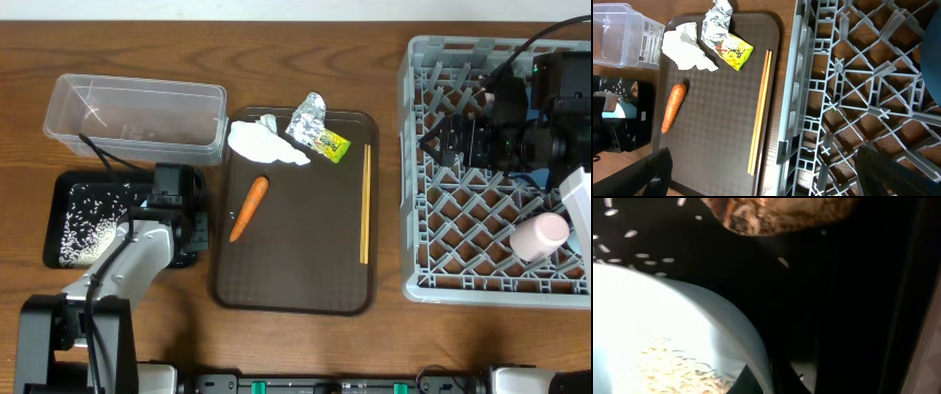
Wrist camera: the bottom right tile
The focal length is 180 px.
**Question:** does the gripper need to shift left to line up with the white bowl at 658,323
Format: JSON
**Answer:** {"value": true}

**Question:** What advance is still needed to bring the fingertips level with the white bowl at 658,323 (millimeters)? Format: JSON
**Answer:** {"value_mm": 14}

